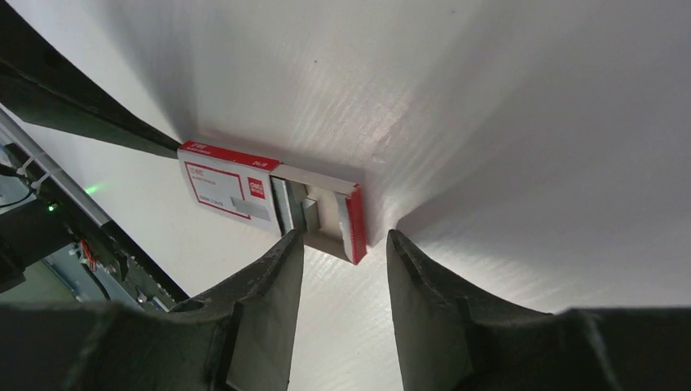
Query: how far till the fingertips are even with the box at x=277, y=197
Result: Around 2.2 centimeters.
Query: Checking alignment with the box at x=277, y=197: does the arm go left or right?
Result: Left.
